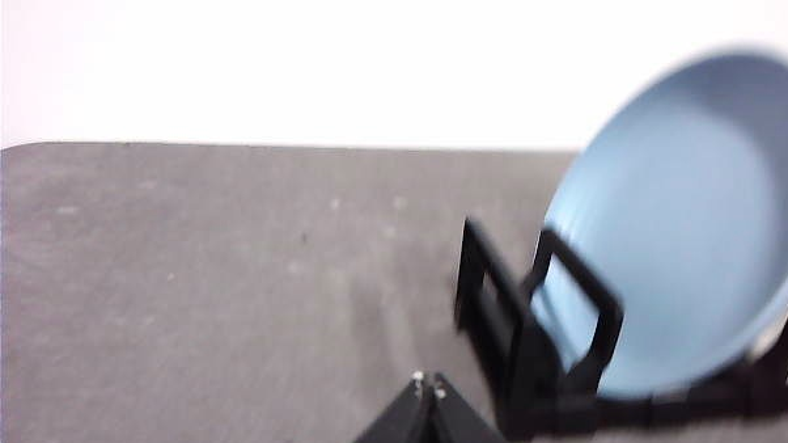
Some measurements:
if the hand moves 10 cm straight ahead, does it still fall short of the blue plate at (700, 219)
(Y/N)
Y
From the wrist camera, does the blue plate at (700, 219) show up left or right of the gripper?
right
